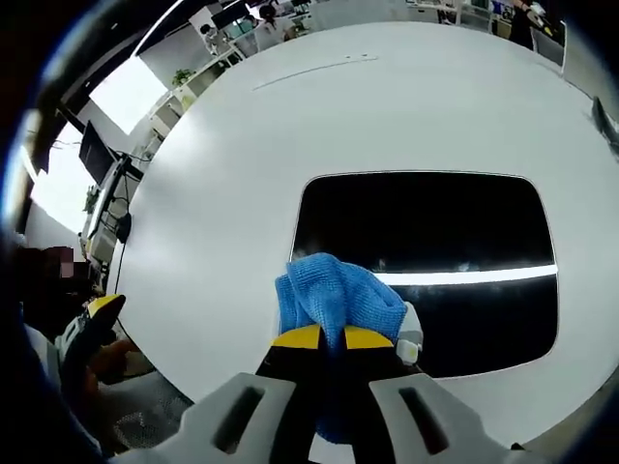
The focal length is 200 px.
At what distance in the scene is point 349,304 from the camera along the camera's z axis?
0.367 feet

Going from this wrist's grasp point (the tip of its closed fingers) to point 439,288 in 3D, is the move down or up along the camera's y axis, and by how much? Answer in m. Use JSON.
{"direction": "up", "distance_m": 0.019}

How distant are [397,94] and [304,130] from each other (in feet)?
0.466

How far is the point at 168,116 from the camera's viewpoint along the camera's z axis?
292.5 cm

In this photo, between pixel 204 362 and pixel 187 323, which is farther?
pixel 187 323

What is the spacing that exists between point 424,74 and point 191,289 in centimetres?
45.7

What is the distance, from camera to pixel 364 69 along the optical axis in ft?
0.887

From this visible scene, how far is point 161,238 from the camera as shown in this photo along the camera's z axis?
0.849ft

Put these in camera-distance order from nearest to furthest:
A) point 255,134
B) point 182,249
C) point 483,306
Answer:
point 483,306 → point 182,249 → point 255,134

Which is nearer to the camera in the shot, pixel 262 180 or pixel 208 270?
pixel 208 270

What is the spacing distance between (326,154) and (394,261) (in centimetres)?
13.2

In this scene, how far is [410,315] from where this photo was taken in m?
0.116

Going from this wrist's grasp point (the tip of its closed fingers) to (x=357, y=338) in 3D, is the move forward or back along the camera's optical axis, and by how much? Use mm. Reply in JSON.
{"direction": "back", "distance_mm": 36}

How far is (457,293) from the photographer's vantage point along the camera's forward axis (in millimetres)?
114

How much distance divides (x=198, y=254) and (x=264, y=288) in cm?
10.9

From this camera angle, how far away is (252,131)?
0.275 meters

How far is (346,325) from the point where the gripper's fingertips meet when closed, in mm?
21

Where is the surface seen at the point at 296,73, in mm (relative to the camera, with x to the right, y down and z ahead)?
(-53, -352, 338)

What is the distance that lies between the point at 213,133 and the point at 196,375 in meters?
0.411

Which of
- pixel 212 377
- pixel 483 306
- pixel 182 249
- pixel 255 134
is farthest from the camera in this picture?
pixel 255 134

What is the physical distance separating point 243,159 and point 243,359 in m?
0.240

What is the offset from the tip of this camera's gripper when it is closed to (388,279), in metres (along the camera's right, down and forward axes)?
(0.036, -0.024, 0.007)

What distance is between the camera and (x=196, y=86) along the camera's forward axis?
96.19 inches

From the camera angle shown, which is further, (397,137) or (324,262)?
(397,137)

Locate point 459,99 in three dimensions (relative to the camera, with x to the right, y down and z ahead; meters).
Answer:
(0.191, -0.188, 0.182)

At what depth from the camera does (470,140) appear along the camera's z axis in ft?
0.514

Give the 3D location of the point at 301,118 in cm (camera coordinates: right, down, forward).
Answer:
(-2.7, -16.2, 24.8)
